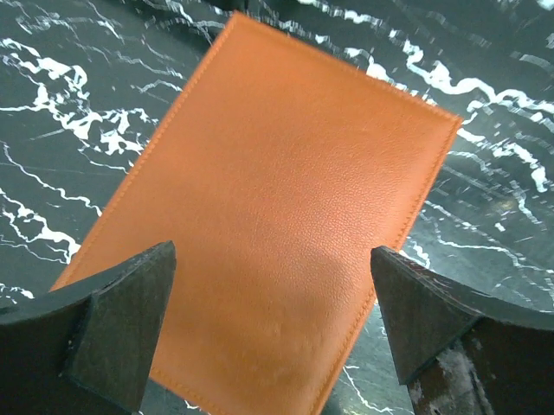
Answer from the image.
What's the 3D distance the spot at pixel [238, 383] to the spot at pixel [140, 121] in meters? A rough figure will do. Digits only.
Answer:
0.24
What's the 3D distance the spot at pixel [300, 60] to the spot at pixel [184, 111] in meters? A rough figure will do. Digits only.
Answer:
0.11
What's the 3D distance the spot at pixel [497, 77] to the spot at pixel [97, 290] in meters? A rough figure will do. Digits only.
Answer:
0.38
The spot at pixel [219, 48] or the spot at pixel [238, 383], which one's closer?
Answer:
spot at pixel [238, 383]
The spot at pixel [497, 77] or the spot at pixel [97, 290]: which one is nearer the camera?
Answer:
spot at pixel [97, 290]
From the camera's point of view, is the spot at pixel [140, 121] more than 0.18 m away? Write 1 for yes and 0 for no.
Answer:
1
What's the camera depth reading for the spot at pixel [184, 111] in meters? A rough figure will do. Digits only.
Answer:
0.30
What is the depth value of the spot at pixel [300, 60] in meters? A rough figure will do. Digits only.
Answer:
0.30
